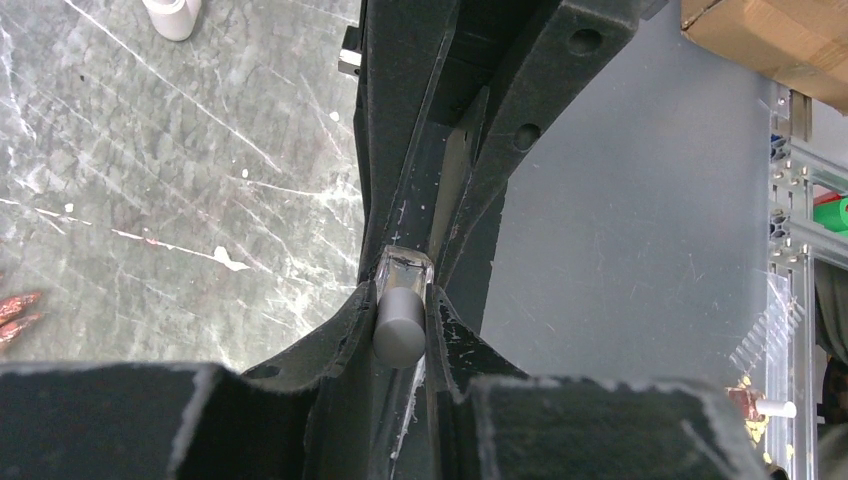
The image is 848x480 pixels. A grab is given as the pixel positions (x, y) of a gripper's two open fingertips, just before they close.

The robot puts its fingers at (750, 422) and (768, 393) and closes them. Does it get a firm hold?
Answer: Yes

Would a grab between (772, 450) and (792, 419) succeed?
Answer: No

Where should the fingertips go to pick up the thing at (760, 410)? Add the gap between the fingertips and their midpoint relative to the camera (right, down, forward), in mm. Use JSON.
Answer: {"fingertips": [[756, 426], [771, 398]], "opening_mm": 41, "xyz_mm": [388, 193, 485]}

